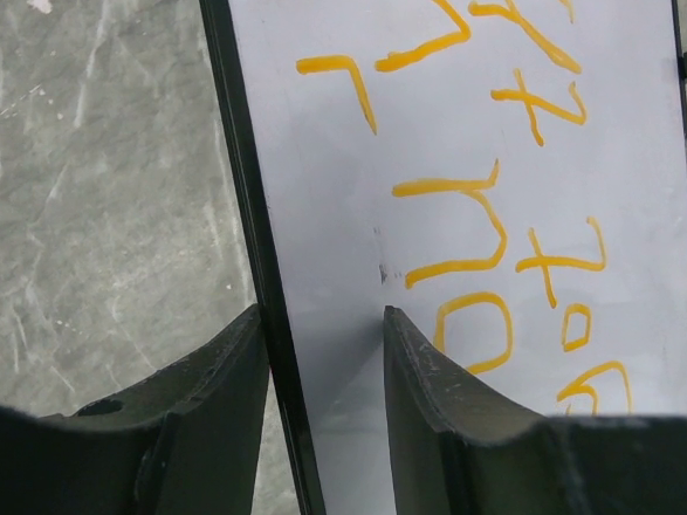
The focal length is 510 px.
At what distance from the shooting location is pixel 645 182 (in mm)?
228

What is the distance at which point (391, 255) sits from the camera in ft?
0.522

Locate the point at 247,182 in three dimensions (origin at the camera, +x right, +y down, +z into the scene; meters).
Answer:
(-0.026, -0.020, 0.136)

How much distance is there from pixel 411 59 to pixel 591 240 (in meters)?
0.113

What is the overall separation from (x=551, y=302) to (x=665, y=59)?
0.130 meters

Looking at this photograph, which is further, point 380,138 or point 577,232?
point 577,232

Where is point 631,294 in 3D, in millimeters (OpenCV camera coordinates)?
(132, 17, 229)

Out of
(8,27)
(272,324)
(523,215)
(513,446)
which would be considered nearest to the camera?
(513,446)

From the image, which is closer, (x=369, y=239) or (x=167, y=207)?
(x=369, y=239)

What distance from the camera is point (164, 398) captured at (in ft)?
0.265

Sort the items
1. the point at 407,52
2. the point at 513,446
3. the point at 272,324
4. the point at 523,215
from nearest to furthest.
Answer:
the point at 513,446 < the point at 272,324 < the point at 407,52 < the point at 523,215

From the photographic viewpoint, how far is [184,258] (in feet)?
1.003

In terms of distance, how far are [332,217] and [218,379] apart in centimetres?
6.9

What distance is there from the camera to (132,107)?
0.963 feet

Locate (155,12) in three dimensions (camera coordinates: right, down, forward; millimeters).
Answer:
(-108, -141, 289)

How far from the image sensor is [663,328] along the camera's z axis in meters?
0.242

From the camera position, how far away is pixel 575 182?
206 mm

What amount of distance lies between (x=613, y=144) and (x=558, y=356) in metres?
0.095

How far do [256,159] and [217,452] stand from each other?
0.257 ft

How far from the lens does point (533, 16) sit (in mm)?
191

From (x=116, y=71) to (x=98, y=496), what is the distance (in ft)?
0.955

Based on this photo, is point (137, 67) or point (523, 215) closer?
point (523, 215)

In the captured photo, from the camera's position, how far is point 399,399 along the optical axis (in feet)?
0.339
